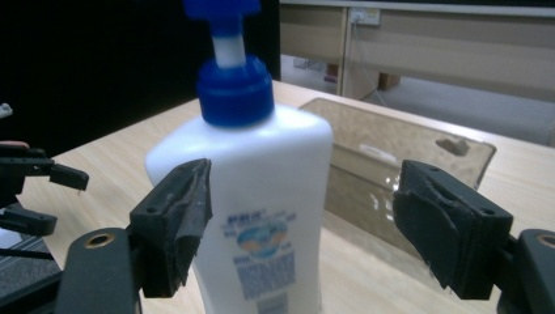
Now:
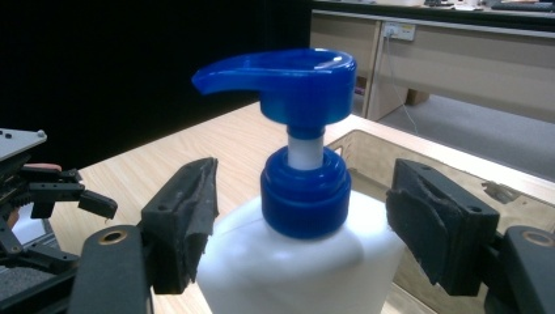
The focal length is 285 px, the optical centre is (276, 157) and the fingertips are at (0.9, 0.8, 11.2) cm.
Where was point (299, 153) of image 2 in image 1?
[223, 54]
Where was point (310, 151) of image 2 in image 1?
[233, 48]
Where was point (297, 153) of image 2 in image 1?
[222, 54]
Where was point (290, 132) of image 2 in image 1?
[213, 32]
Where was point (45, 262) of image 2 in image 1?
[23, 222]
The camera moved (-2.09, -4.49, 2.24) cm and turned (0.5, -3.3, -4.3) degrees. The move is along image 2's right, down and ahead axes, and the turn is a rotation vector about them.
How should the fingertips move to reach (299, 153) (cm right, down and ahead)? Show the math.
Same point in image 1: (223, 54)
Lens distortion: small
With the camera's turn undone = (223, 54) rotated by (-0.5, 3.3, 4.3) degrees = (248, 55)
Shift in y = 55 - 153 = -98 px
Pixels from centre = 55 - 157 = -102 px
Depth = (focal length * move down - pixels from centre * move ahead) / shift = (285 * (-4.49) - (-102) * 2.24) / (-98) = (-1279.65 - (-228.48)) / (-98) = -1051.17 / (-98) = 10.7 cm
Right of the camera = (x - centre x) * depth / focal length = (299 - 276) * 10.7 / 285 = 0.9 cm
Down from the camera = (y - centre y) * depth / focal length = (153 - 157) * 10.7 / 285 = -0.2 cm
Offset = (right, down, depth) - fingertips = (0.9, -0.2, 10.7) - (0.9, 0.8, 11.2) = (0.0, -1.0, -0.5) cm
Between the fingers? maybe
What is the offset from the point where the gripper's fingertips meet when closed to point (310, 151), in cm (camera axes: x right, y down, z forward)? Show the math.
Same point in image 1: (233, 48)
Lens distortion: small
With the camera's turn undone = (233, 48) rotated by (-0.5, 3.3, 4.3) degrees = (258, 49)
Shift in y = 49 - 151 = -102 px
Pixels from centre = 49 - 157 = -108 px
Depth = (focal length * move down - pixels from centre * move ahead) / shift = (285 * (-4.49) - (-108) * 2.24) / (-102) = (-1279.65 - (-241.92)) / (-102) = -1037.73 / (-102) = 10.2 cm
Right of the camera = (x - centre x) * depth / focal length = (310 - 276) * 10.2 / 285 = 1.2 cm
Down from the camera = (y - centre y) * depth / focal length = (151 - 157) * 10.2 / 285 = -0.2 cm
Offset = (right, down, depth) - fingertips = (1.2, -0.2, 10.2) - (0.9, 0.8, 11.2) = (0.3, -1.0, -1.0) cm
Between the fingers? maybe
